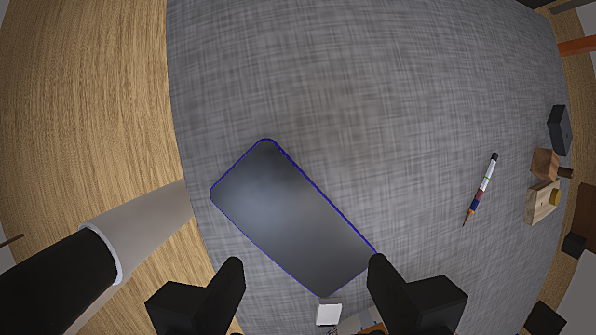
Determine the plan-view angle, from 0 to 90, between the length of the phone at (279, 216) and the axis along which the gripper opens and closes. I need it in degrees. 49
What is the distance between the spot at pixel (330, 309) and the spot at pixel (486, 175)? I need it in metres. 0.226
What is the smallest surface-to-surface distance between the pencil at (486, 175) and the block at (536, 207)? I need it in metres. 0.115
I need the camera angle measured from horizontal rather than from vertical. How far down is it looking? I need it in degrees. 82
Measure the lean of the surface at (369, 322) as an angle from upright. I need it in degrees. 3
